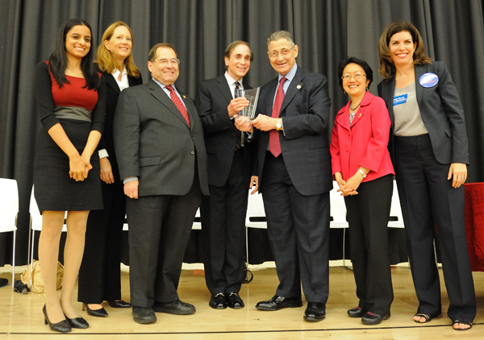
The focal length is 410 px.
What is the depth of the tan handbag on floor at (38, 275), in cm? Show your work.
Endpoints: (20, 276), (63, 276)
Real span ~ 34.1 cm
Apparent span = 63 - 20 = 43 px
Distance from the camera = focal length * real span / apparent span = 410 * 34.1 / 43 = 325.1 cm
